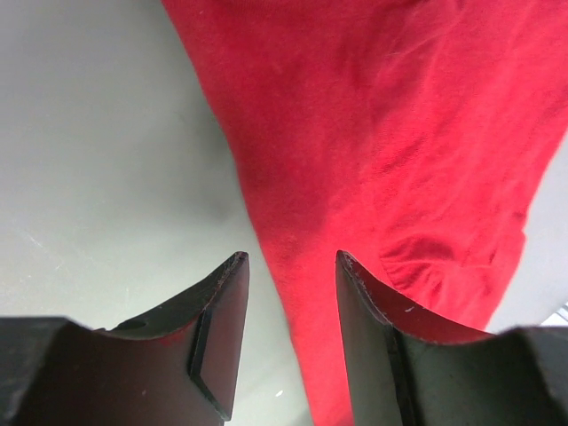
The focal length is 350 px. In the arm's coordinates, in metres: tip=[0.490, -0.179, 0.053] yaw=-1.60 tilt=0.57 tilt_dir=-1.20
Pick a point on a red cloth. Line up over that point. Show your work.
Red cloth: pixel (393, 128)
Where the gripper would land: (263, 225)
Gap right in the picture: about 0.068 m
Gap up in the picture: about 0.037 m
Picture right, in the arm's axes = (cos(yaw), sin(yaw)) = (cos(-1.60), sin(-1.60)) = (-0.029, -1.000)
Picture up, in the arm's axes = (-sin(yaw), cos(yaw)) = (1.000, -0.029)
Move = gap right * picture right + gap up * picture up = 0.068 * (-0.029, -1.000) + 0.037 * (1.000, -0.029) = (0.035, -0.069) m
Target = tip + move = (0.490, -0.179) + (0.035, -0.069) = (0.525, -0.248) m
Length of the move = sqrt(0.035^2 + (-0.069)^2) = 0.077 m
Already lined up (within 0.02 m)? 0.077 >= 0.02, so no
